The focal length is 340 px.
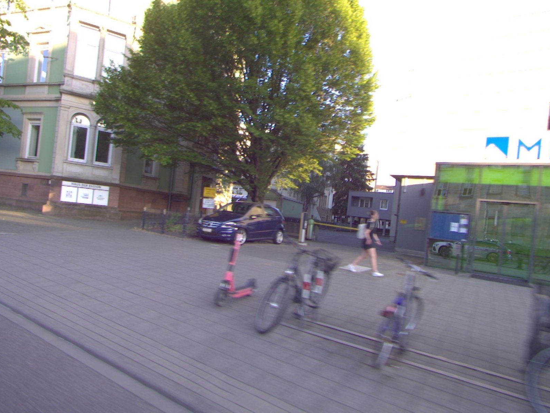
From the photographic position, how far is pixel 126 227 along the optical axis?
1471cm

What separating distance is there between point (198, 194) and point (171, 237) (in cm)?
1108

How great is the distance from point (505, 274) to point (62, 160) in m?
19.7

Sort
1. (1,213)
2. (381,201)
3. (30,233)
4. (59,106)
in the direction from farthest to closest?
(381,201)
(59,106)
(1,213)
(30,233)

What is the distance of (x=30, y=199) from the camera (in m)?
17.6

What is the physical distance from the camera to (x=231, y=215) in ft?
40.5

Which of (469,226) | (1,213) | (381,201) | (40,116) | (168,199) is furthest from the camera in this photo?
(381,201)

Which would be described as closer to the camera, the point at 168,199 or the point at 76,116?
the point at 76,116

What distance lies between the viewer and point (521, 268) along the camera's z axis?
13466mm

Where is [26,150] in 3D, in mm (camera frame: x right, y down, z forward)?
(-13398, -2890, 18290)

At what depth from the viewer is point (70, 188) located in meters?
16.2

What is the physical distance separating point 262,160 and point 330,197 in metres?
49.6

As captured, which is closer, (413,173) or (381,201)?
(413,173)

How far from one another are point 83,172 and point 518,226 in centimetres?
2069

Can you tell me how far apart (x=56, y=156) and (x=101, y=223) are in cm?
385

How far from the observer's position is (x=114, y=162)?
17.1m

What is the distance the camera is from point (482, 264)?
46.5ft

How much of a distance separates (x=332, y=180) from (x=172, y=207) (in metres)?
32.4

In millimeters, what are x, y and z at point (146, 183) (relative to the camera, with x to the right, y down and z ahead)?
(-7796, -1328, 20628)

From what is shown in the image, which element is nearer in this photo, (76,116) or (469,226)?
(469,226)

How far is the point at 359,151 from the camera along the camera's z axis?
1859cm

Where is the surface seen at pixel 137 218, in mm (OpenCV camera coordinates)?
(-8014, 692, 19731)

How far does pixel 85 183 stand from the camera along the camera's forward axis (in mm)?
16424
